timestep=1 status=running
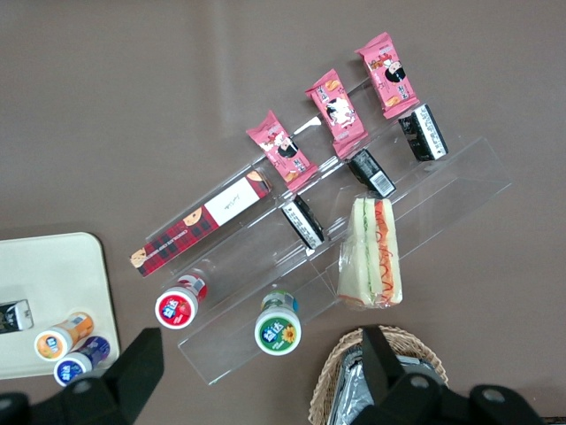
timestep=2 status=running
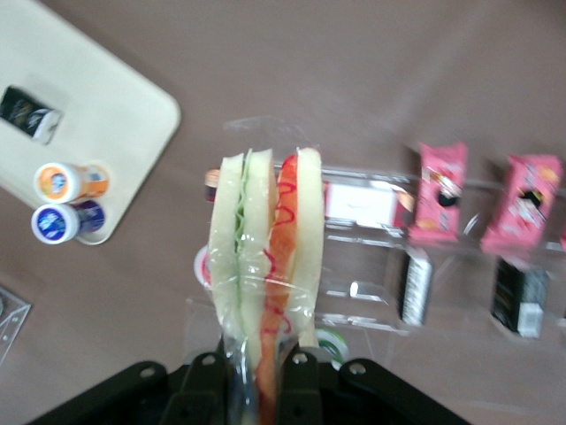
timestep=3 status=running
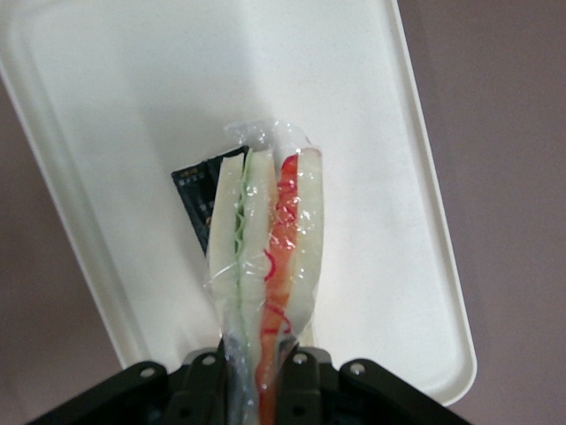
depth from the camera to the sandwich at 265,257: 6 inches.
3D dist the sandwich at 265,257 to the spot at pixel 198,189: 4 inches.
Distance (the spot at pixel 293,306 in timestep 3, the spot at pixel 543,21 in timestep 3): 10 inches.
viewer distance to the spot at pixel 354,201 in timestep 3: 10 inches.
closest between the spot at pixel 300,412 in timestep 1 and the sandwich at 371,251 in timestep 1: The sandwich at 371,251 in timestep 1.
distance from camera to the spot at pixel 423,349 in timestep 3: 11 inches.
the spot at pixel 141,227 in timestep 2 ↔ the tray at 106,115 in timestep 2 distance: 7 inches.
